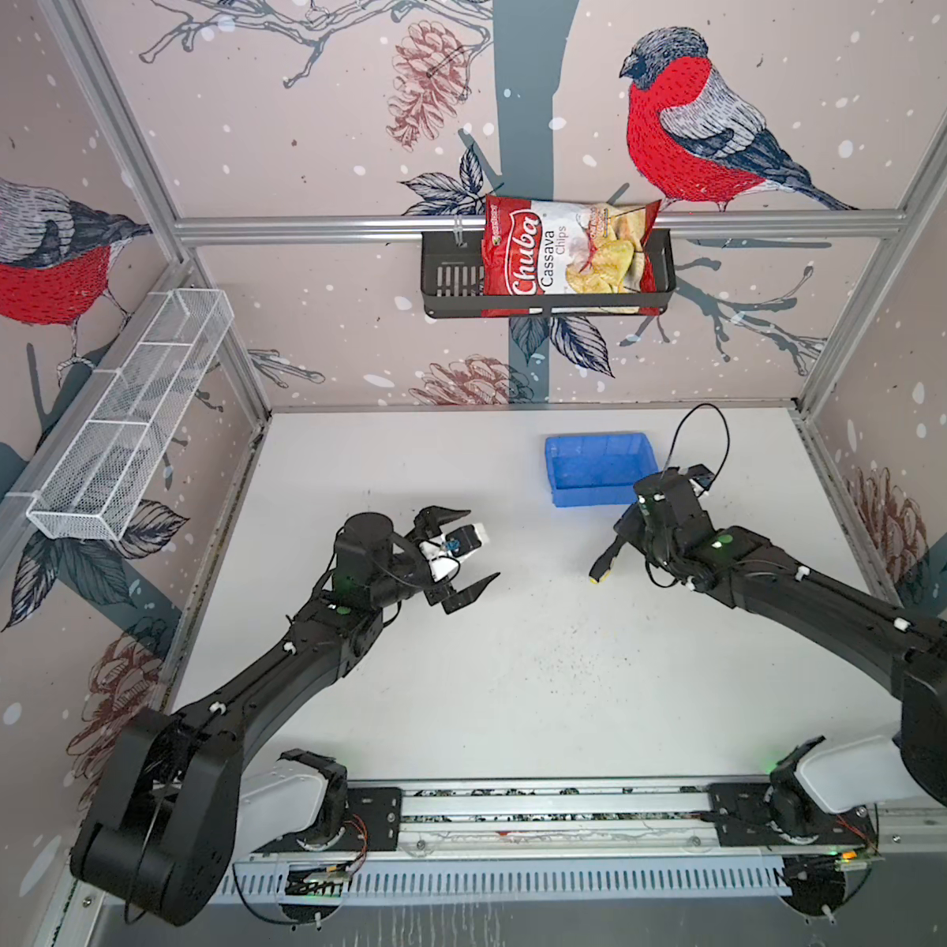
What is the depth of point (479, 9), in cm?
75.8
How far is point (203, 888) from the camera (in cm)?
42.3
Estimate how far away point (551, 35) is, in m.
0.782
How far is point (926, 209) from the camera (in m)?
0.911
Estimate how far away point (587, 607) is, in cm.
94.6
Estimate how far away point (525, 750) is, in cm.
80.4
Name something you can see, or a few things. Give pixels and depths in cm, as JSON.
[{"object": "aluminium mounting rail", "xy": [444, 820], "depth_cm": 75.8}, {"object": "red cassava chips bag", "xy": [533, 246], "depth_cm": 89.2}, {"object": "white wire mesh shelf", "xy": [103, 477], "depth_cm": 72.5}, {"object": "blue plastic bin", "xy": [585, 471], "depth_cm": 110.6}]
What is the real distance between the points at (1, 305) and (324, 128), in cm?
48.5
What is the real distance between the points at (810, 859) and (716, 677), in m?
0.236
